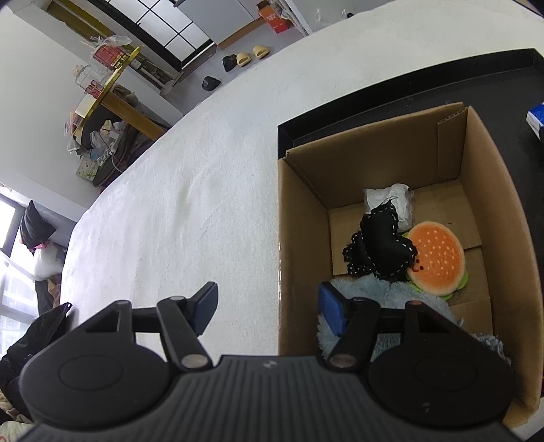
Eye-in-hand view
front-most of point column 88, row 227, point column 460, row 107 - Point column 460, row 107.
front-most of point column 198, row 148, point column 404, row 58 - Point column 404, row 58.
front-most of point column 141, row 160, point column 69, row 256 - Point column 141, row 160.
